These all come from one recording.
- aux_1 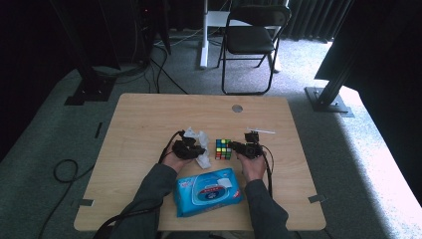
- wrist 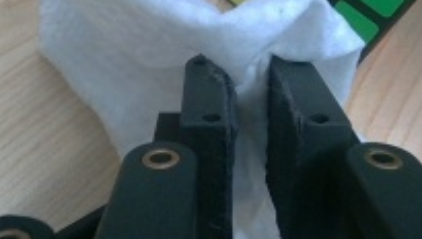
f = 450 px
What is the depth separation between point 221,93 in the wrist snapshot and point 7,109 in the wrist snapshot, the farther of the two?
0.064 m
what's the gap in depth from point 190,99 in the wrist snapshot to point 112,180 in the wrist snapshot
0.064 m
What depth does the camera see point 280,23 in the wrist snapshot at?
0.074 m
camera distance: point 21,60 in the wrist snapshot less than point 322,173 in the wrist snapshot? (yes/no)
no
